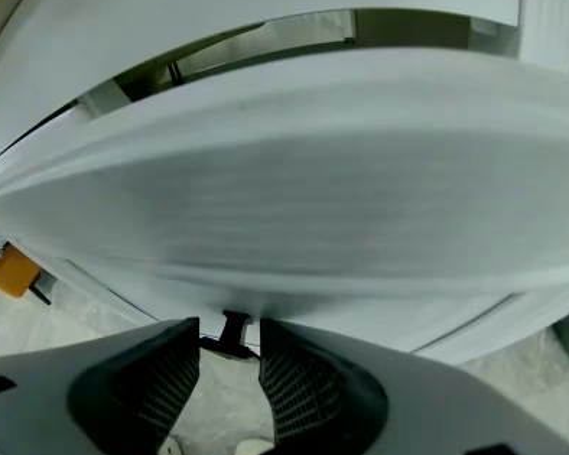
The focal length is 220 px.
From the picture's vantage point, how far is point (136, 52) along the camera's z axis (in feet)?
0.275

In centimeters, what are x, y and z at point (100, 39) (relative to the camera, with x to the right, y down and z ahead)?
(-10.2, -11.2, 7.3)

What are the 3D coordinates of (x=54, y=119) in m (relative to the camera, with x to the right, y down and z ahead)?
(-0.197, -0.096, 0.111)

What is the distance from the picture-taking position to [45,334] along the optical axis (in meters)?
0.562

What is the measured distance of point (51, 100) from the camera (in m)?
0.097

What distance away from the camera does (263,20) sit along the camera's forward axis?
7.8cm

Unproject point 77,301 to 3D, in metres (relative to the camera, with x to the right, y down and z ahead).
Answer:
(-0.898, 0.353, 0.678)

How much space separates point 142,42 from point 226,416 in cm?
71.0

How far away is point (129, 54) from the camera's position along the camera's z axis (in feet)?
0.274

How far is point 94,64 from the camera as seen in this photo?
3.29 inches

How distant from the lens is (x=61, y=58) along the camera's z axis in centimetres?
7.4

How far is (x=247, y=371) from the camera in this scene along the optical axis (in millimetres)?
538

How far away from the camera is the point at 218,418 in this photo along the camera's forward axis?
1.486ft

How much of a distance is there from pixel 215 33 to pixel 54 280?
4.564 feet
